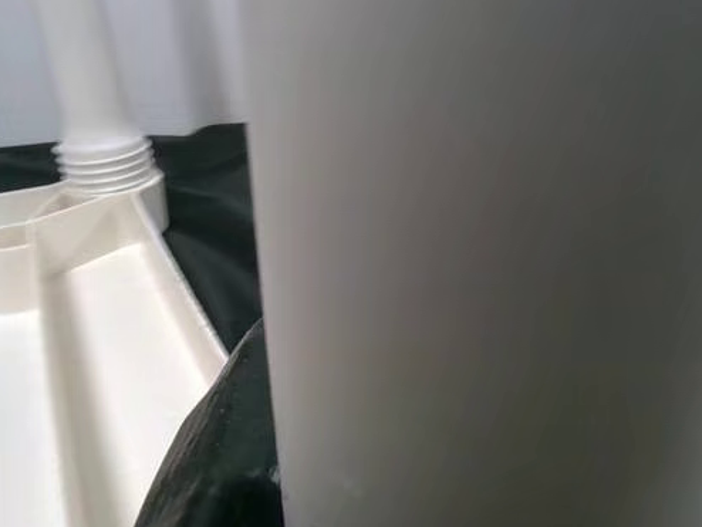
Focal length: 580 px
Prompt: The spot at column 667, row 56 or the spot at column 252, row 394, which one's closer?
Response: spot at column 667, row 56

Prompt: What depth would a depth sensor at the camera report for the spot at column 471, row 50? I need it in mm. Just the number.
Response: 46

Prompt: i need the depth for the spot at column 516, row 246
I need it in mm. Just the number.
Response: 50

